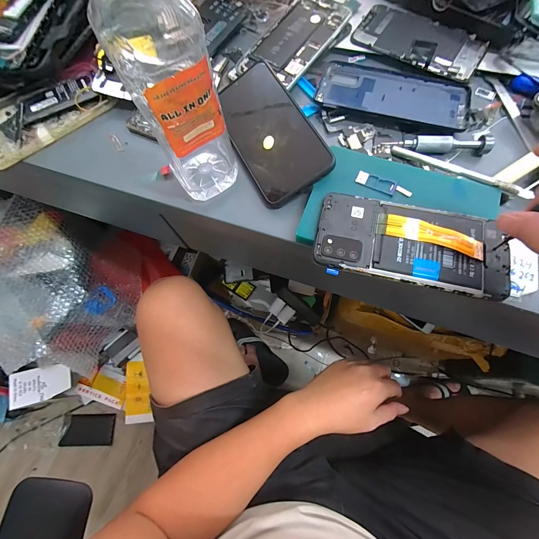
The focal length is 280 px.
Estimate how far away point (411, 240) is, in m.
0.237
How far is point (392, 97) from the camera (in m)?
0.311
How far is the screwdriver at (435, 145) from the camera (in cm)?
28.6
